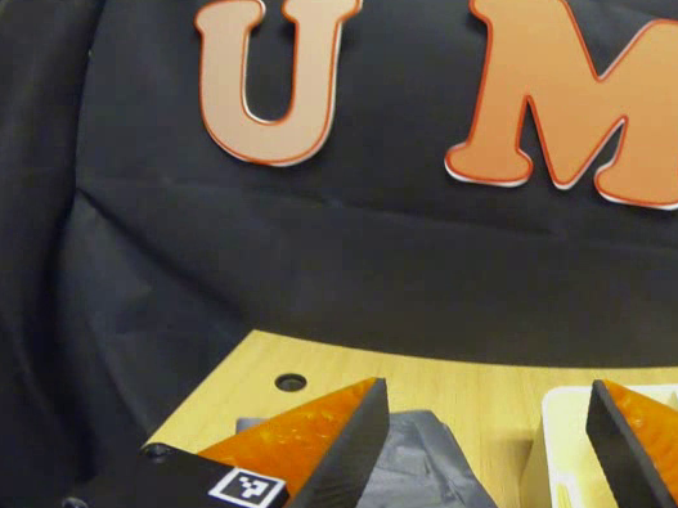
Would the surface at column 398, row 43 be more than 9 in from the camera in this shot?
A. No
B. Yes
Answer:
B
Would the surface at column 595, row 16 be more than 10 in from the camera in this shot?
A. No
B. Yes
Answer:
B
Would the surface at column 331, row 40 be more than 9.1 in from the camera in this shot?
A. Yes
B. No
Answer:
A
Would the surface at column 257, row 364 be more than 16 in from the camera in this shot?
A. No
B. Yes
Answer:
B
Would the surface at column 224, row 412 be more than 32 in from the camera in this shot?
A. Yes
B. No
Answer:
B
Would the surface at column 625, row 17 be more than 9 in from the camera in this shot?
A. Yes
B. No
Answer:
A
